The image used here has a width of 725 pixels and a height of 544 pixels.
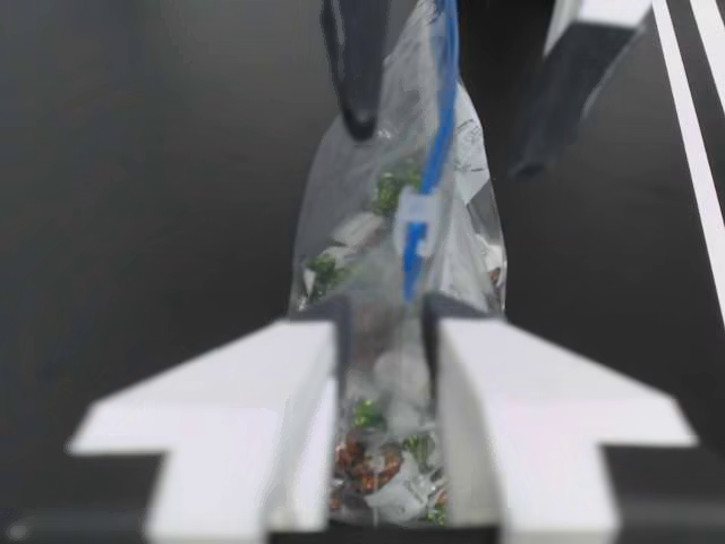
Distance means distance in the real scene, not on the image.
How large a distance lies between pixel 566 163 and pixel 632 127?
53mm

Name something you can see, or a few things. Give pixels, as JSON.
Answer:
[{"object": "slider", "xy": [415, 214]}, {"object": "bag", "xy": [374, 226]}]

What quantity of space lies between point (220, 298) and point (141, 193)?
0.081 m

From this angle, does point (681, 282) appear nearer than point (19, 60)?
Yes

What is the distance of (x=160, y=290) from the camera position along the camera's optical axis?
31.6 cm

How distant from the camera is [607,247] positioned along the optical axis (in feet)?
1.119

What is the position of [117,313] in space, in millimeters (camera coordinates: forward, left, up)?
(307, 114, -19)

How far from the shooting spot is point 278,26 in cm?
45.7

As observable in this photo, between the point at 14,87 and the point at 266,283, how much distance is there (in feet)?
0.690

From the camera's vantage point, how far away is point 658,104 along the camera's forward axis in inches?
16.43

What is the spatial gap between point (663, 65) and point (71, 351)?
1.216 ft

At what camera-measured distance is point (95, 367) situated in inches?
11.37

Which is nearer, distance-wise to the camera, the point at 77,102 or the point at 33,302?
the point at 33,302

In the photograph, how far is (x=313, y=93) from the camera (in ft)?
1.355

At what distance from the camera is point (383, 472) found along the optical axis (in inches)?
8.32

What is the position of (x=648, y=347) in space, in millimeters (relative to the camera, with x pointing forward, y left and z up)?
(304, -111, -33)

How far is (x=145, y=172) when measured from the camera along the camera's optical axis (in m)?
0.365

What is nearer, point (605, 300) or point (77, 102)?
point (605, 300)
